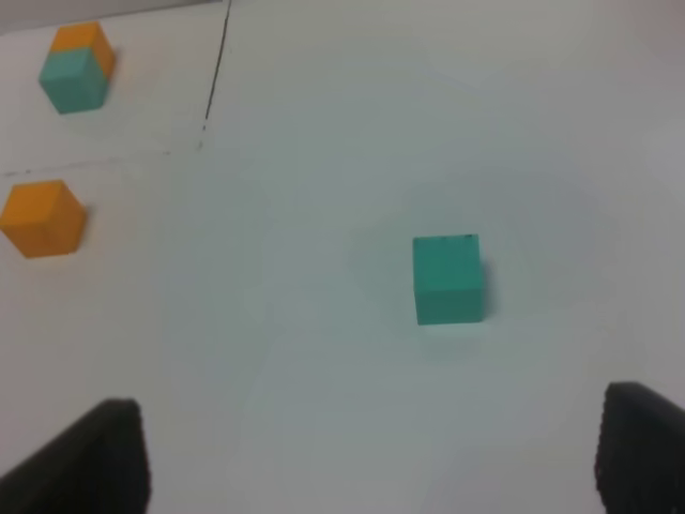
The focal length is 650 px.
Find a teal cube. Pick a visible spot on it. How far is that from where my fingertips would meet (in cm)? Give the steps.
Where the fingertips would meet: at (358, 420), depth ≈ 12.0 cm
Teal cube: at (446, 278), depth ≈ 38.2 cm
Forward = object depth - fingertip depth = 38.2 - 12.0 = 26.2 cm
Right of the fingertips ≈ 5.7 cm
Down from the fingertips ≈ -1.8 cm
Total distance = √(forward² + right² + down²) = √(26.2² + 5.7² + (-1.8)²) = 26.9 cm
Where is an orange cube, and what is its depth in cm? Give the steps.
Position in the image: (42, 217)
Opposite edges: (39, 182), (47, 256)
Apparent span = √((47 - 39)² + (256 - 182)²) = 74 px
Physical span ≈ 5.4 cm
Distance = focal length × physical span / apparent span = 650 × 5.4 / 74 = 47.4 cm
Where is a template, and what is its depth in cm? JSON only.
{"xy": [139, 129], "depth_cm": 56.6}
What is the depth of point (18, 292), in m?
0.467
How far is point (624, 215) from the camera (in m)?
0.439
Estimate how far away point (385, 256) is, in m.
0.444
